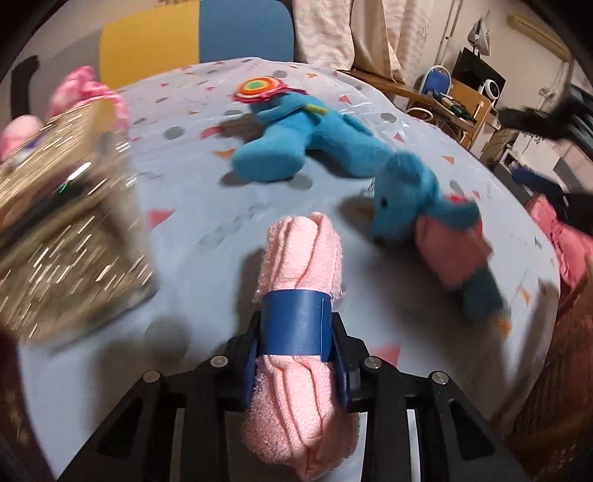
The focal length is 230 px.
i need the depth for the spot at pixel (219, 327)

The spot at pixel (219, 327) sits about 12.3 cm away.

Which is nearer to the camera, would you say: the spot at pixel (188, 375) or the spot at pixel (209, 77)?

I'd say the spot at pixel (188, 375).

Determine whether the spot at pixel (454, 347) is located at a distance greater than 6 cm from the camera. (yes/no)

yes

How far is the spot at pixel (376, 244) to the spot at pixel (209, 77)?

56.3 cm or so.

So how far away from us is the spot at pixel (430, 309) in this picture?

14.5 cm, roughly.

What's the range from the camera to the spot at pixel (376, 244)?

Looks like 17.6 cm.

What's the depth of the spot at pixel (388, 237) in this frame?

Close to 16.5 cm.

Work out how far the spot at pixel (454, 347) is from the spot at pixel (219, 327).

They're about 16.2 cm apart.

